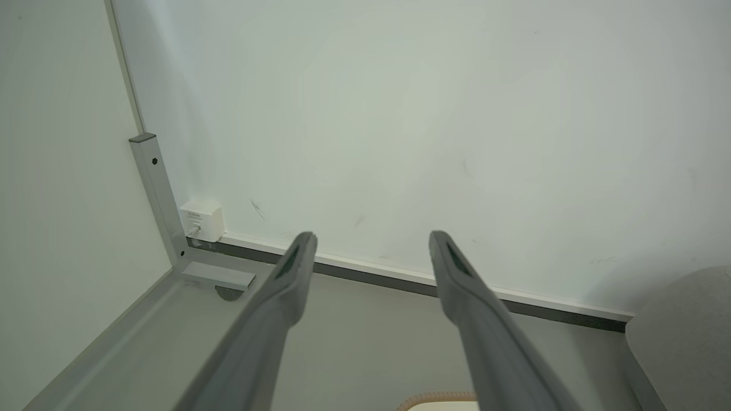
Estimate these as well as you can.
distance from camera to the spot at column 621, row 289:
65.9 cm
the spot at column 56, row 301 z distance from camera:
40.3 cm
the spot at column 125, row 277 range from camera:
51.8 cm
viewer distance to the spot at column 503, row 181:
57.1 cm
the spot at column 442, row 327 z distance from camera:
68.3 cm
lens-to-spot at column 607, row 379 distance:
60.5 cm
